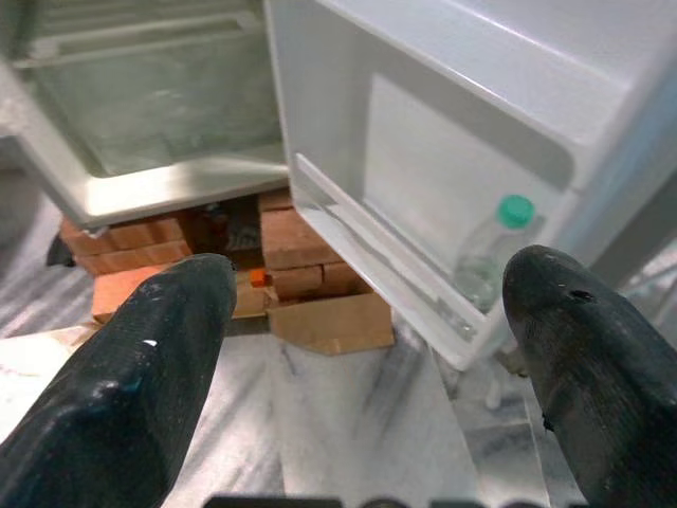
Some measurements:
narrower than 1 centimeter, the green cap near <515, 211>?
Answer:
no
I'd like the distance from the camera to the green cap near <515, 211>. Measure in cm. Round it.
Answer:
approx. 36 centimeters
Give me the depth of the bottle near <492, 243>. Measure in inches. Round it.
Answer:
approx. 16 inches
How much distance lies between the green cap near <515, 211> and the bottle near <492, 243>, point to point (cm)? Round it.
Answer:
approx. 6 centimeters
